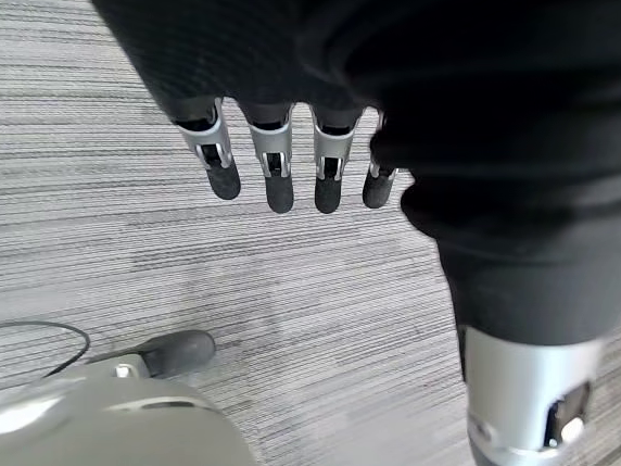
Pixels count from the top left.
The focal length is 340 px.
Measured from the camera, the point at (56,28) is 57.9 centimeters away.
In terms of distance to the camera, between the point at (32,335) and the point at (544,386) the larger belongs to the point at (32,335).
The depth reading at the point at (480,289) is 6.0 centimeters.
